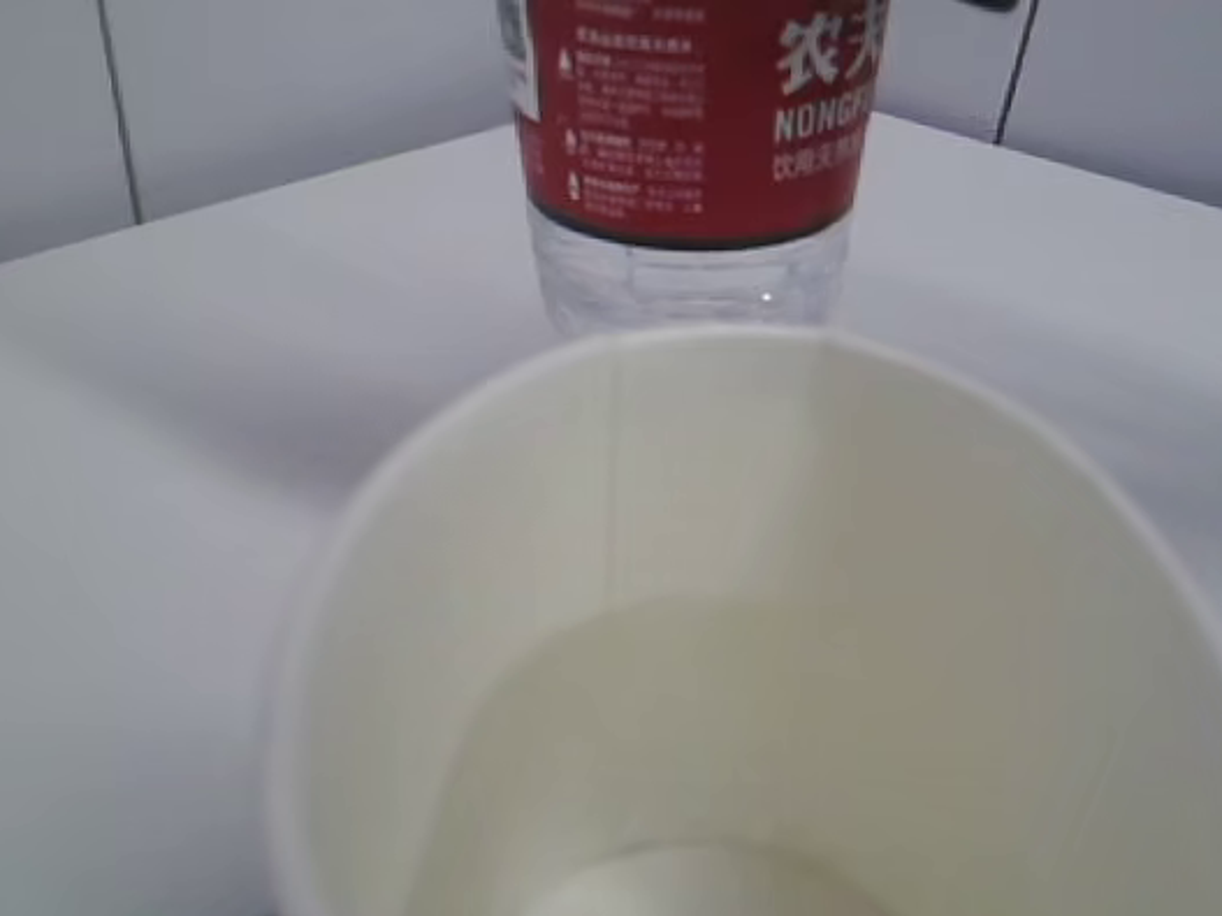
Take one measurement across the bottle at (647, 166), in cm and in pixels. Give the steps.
Actual size ≈ 6.2 cm
Edge pixels: (525, 166), (859, 166)
Size in pixels = 859 − 525 = 334 px
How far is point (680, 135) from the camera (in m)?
0.193
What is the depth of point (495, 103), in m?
0.526
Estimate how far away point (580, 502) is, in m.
0.111
